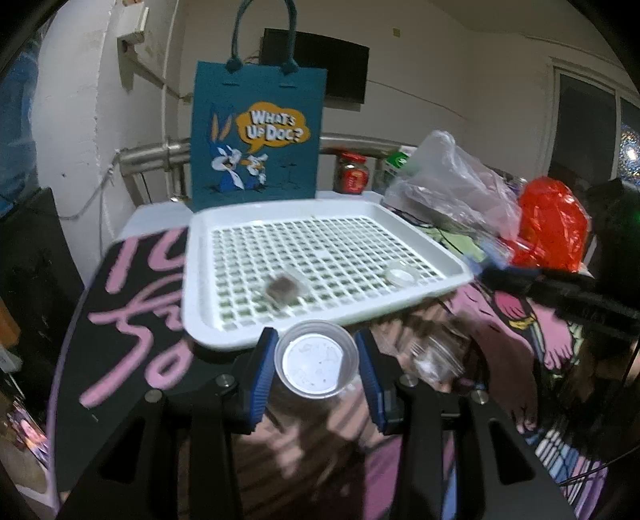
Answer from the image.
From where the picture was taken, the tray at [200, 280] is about 21.0cm away.
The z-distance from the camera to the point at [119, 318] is 18.6cm.
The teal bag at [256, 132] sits 40.3cm from the camera.
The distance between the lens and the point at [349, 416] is 15.0cm.
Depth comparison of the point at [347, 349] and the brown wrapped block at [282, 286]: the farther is the brown wrapped block at [282, 286].
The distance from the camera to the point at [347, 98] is 136.2cm.
